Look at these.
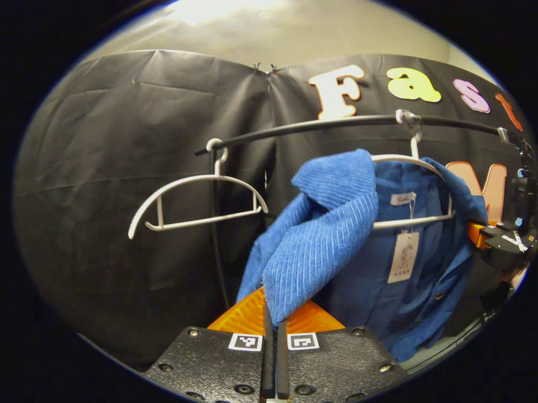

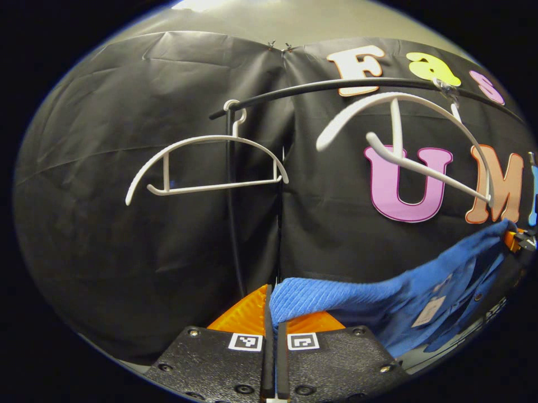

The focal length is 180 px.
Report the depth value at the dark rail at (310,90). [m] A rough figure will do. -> 0.22 m.
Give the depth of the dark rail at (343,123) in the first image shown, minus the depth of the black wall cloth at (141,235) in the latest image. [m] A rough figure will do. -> -0.12 m.
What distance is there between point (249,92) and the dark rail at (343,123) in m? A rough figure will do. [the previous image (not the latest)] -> 0.76 m.
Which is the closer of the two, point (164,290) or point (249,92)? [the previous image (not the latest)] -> Point (164,290).
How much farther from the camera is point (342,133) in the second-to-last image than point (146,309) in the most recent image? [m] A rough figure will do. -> 0.31 m.
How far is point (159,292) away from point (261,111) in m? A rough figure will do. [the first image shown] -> 0.96 m.
